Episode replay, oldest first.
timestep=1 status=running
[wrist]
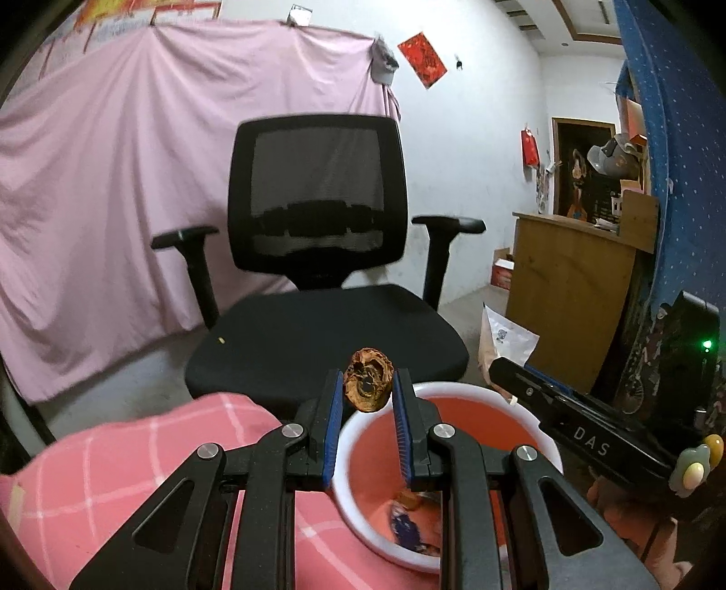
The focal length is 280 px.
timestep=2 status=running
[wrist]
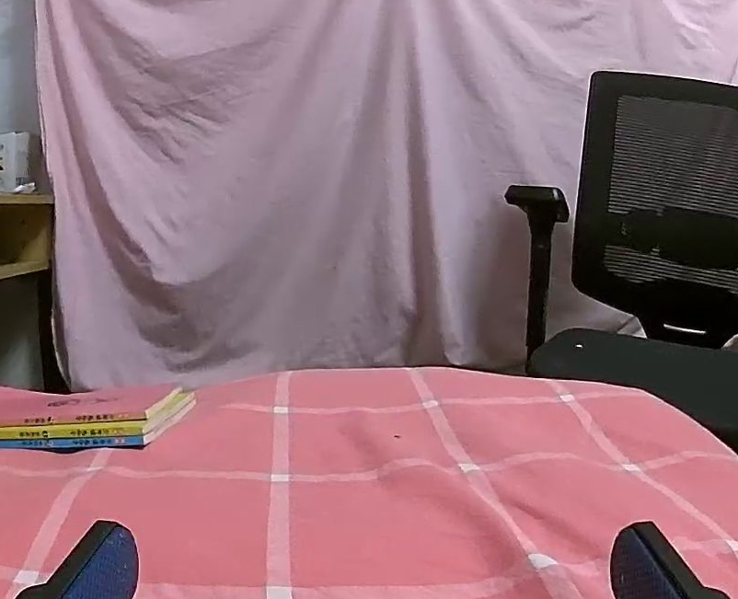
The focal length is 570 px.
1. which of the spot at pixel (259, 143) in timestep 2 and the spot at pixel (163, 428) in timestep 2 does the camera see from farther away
the spot at pixel (259, 143) in timestep 2
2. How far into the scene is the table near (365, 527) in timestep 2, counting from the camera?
23.9 centimetres
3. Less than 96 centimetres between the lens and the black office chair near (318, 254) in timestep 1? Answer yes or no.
yes
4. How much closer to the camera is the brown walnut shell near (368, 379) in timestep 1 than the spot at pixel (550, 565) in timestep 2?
8.5 centimetres
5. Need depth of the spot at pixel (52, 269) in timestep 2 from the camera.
104.6 centimetres
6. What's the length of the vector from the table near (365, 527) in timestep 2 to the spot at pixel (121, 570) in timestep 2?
15.7 centimetres
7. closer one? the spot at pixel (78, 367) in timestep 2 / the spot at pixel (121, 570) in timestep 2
the spot at pixel (121, 570) in timestep 2
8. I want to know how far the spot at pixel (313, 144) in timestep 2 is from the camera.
112.8 centimetres
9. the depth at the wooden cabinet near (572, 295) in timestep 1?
65.2 centimetres
